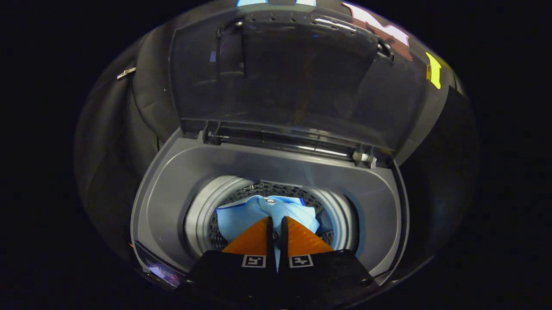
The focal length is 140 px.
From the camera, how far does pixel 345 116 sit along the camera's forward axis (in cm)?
21.4

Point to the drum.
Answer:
[202,215]

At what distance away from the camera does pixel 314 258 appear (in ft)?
0.187

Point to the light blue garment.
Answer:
[241, 215]

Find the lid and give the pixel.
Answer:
[293, 77]

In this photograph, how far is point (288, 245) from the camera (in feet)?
0.263

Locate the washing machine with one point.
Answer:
(172, 206)

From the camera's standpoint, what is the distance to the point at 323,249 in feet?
0.237
